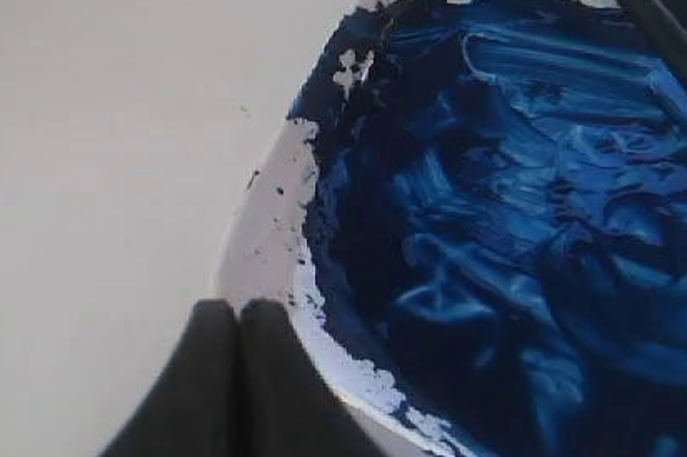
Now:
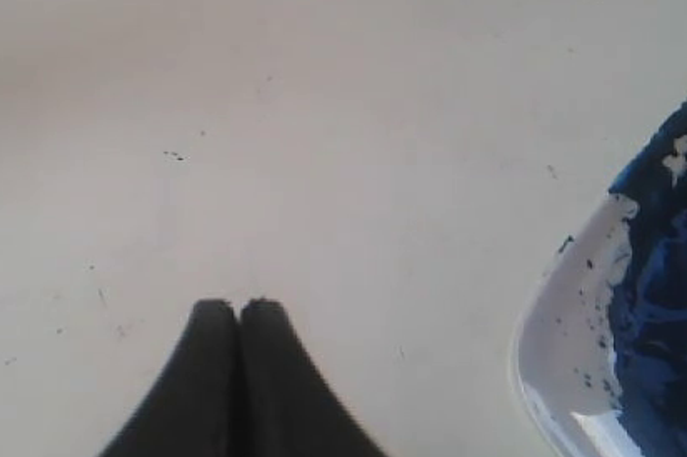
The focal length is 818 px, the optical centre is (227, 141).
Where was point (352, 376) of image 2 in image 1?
[80, 363]
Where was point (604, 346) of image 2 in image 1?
[303, 263]
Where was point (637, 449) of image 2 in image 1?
[343, 350]
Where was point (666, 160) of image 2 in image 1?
[335, 77]
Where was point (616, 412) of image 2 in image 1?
[320, 321]
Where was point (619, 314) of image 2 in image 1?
[314, 229]
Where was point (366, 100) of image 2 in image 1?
[61, 83]
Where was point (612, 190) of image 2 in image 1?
[290, 117]
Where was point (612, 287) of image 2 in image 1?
[305, 206]
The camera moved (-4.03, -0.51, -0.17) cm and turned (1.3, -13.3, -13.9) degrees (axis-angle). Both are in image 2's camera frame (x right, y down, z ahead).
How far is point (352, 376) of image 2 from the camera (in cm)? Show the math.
Match in image 1: (80, 363)
Lens distortion: small
With the camera's turn undone = (80, 363) rotated by (-1.3, 13.3, 13.9) degrees = (219, 359)
Disparity in x = 219 - 352 = -133 px
Pixels from centre = 219 - 227 = -8 px
Depth = (focal length × move right - pixels from centre × move ahead) / disparity = (818 × (-4.03) - (-8) × (-0.17)) / (-133) = (-3296.54 - 1.36) / (-133) = -3297.9 / (-133) = 24.8 cm
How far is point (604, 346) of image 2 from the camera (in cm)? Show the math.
Match in image 1: (303, 263)
Lens distortion: small
With the camera's turn undone = (303, 263) rotated by (-1.3, 13.3, 13.9) degrees = (465, 327)
Disparity in x = 465 - 604 = -139 px
Pixels from centre = 465 - 227 = 238 px
Depth = (focal length × move right - pixels from centre × move ahead) / disparity = (818 × (-4.03) - 238 × (-0.17)) / (-139) = (-3296.54 - (-40.46)) / (-139) = -3256.08 / (-139) = 23.4 cm
